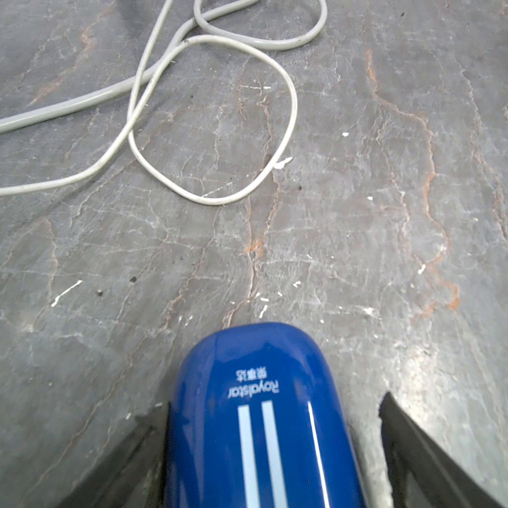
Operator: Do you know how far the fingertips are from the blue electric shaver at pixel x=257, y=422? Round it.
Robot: approx. 2 cm
